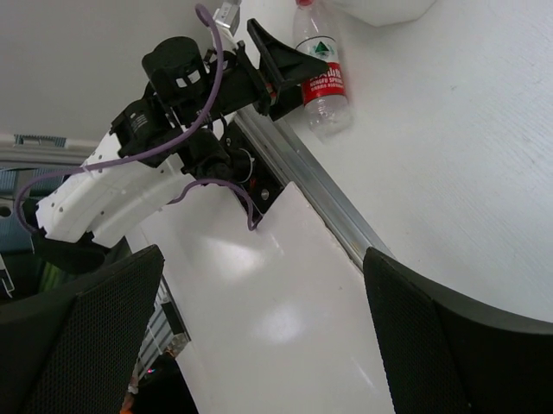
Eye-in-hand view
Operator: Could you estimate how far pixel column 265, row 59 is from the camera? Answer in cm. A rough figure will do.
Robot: About 43 centimeters from the camera.
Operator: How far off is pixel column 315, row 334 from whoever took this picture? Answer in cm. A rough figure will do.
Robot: Maybe 56 centimeters.
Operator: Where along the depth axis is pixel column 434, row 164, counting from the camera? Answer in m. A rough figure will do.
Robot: I'd estimate 0.43 meters.
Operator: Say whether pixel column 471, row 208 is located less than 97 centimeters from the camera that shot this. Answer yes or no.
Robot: yes
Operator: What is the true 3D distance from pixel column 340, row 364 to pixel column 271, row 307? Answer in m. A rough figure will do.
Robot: Approximately 0.16 meters.
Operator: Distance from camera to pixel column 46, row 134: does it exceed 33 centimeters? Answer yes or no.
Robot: yes
